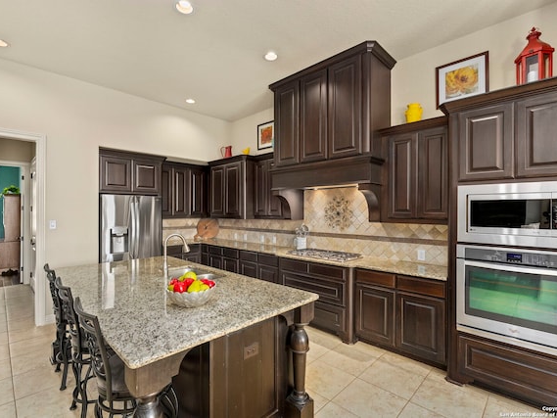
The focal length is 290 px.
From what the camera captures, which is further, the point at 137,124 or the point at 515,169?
the point at 137,124

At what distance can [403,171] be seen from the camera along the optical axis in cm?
297

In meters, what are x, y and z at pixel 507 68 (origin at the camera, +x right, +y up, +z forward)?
(2.05, 1.27, 2.64)

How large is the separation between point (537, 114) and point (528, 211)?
2.27ft

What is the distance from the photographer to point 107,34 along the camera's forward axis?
2779 millimetres

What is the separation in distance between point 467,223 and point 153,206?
400 centimetres

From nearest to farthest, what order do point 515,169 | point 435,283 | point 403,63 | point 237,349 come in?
point 237,349 → point 515,169 → point 435,283 → point 403,63

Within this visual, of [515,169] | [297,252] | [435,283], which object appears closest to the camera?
[515,169]

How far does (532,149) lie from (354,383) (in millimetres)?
2225

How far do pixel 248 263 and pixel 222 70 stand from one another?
8.67ft

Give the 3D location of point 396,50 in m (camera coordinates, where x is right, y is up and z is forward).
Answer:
(1.26, 1.69, 3.10)

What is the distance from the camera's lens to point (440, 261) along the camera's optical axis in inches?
117

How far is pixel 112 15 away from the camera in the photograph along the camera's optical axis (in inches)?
98.3

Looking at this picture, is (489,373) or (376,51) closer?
(489,373)

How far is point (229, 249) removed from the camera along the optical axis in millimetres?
4611

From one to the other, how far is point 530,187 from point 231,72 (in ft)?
10.5

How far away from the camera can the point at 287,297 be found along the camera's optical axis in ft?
6.22

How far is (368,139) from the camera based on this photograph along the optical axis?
2961mm

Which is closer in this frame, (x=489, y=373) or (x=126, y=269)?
(x=489, y=373)

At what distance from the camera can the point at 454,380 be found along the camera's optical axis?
2398mm

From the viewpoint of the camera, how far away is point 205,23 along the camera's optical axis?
8.60 ft

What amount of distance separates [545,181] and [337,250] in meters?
2.24

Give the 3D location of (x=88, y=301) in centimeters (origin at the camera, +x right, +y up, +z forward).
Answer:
(-123, -60, 181)
